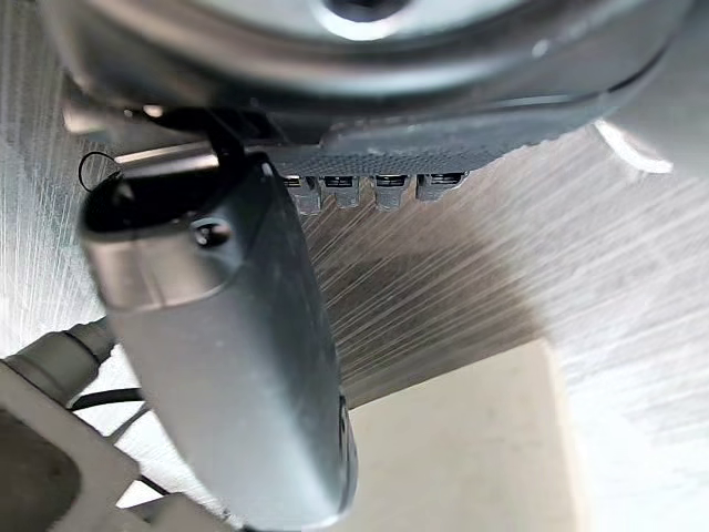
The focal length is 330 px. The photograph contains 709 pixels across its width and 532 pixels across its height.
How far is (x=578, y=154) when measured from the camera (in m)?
0.602

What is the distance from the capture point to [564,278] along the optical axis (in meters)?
0.739

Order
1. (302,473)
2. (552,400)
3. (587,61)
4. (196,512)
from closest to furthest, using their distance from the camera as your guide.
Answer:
1. (587,61)
2. (302,473)
3. (196,512)
4. (552,400)

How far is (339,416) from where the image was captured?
0.268ft

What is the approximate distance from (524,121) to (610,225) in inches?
29.66

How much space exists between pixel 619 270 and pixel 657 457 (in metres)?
0.648

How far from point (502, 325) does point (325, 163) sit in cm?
88.4

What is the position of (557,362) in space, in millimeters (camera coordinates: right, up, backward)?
(502, -237, -867)

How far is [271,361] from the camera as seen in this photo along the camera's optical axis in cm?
5.3

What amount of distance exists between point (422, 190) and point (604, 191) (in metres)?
0.658

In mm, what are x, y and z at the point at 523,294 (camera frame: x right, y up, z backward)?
(378, -55, -791)

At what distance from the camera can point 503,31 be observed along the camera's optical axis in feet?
0.135

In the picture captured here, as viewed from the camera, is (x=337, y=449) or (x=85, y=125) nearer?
(x=85, y=125)

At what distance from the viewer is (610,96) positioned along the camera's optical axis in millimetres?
46

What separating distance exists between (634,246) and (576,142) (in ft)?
0.795

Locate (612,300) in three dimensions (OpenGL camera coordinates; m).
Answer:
(0.540, -0.065, -0.730)

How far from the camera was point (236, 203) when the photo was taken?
0.047m

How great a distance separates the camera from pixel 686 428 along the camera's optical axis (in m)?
0.848

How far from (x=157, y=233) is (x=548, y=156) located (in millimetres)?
714

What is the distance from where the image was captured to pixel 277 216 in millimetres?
56

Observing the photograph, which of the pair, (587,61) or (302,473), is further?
(302,473)

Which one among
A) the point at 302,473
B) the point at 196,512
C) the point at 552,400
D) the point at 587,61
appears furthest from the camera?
the point at 552,400

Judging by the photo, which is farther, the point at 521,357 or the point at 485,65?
the point at 521,357
